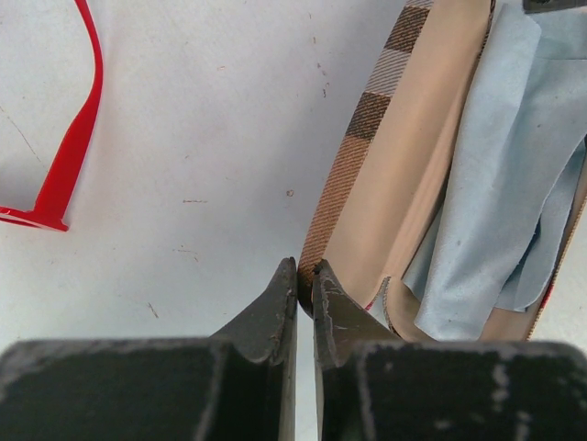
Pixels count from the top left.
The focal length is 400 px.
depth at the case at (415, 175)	16.8 cm
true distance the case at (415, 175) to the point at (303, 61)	9.7 cm
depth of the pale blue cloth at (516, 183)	16.7 cm
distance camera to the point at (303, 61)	21.8 cm
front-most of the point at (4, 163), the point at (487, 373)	the point at (487, 373)
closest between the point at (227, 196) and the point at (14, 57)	the point at (227, 196)
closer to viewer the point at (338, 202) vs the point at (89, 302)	the point at (338, 202)
